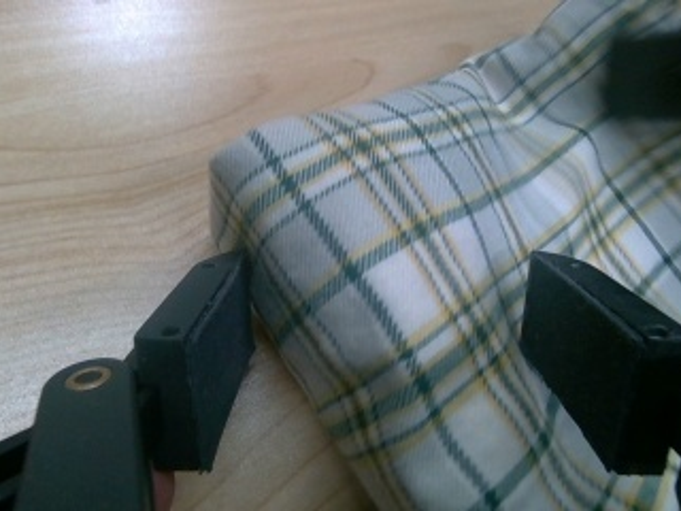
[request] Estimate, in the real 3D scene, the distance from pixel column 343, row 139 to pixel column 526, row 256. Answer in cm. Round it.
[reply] Roughly 5cm.
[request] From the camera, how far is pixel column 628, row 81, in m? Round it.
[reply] Roughly 0.13m.
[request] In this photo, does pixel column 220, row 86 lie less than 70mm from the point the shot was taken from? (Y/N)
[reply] N.
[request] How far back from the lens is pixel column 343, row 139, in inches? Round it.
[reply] Roughly 3in.
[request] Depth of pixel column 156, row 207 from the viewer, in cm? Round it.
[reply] Roughly 12cm.
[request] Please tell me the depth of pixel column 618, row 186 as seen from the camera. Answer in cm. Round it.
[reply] Roughly 15cm.
